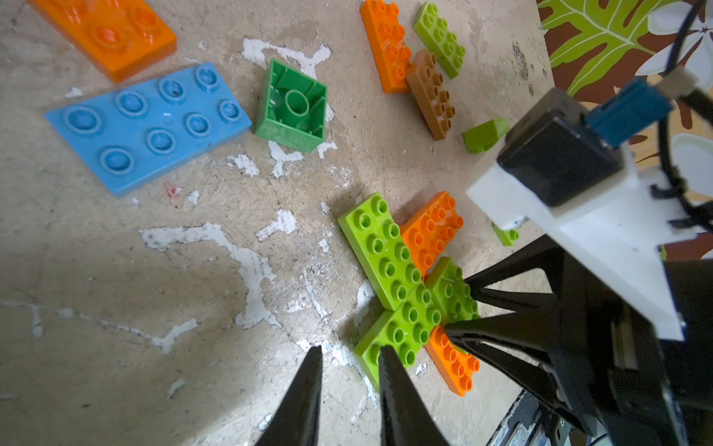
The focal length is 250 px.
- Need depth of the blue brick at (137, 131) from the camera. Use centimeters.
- 10 cm
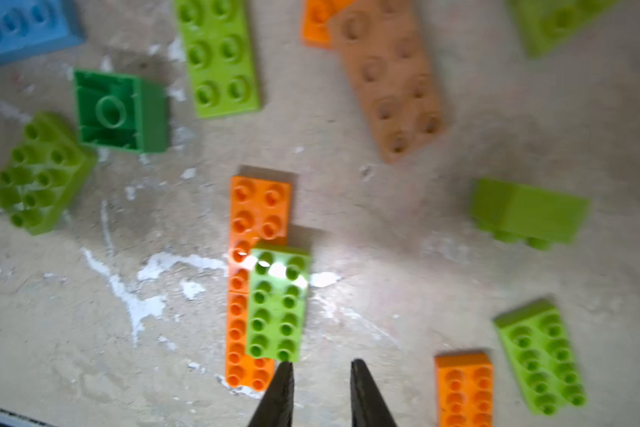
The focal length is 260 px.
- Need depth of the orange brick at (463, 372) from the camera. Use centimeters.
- 16 cm
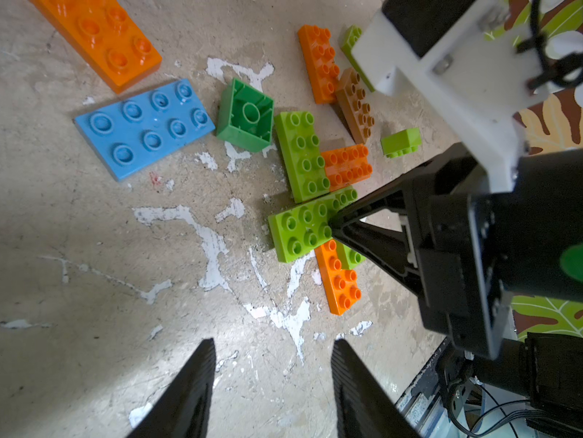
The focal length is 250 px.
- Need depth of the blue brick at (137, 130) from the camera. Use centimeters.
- 13 cm
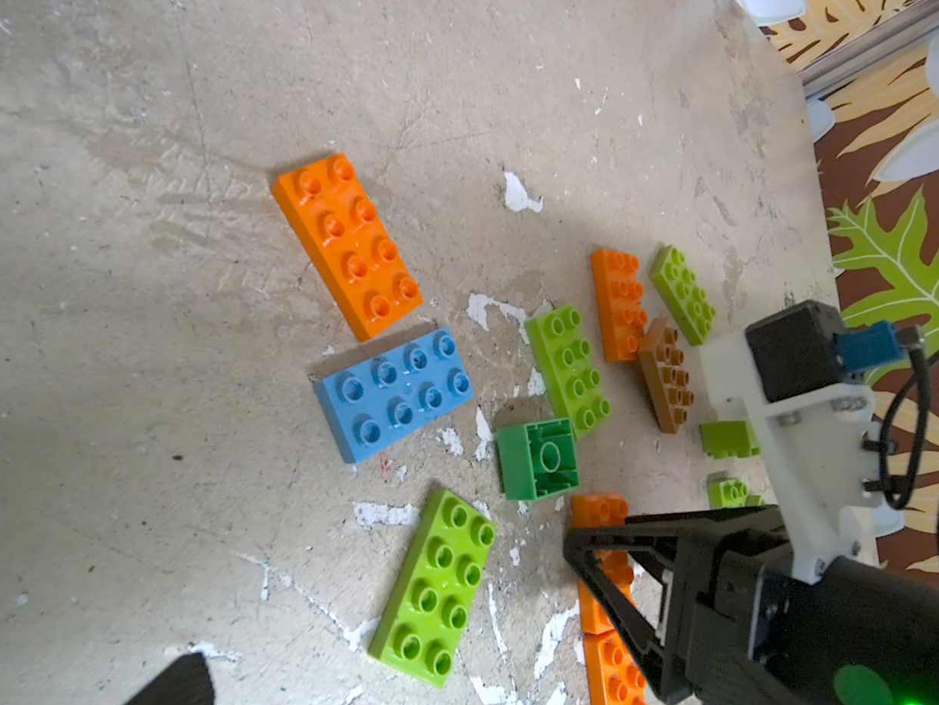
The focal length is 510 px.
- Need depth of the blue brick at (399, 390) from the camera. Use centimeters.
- 20 cm
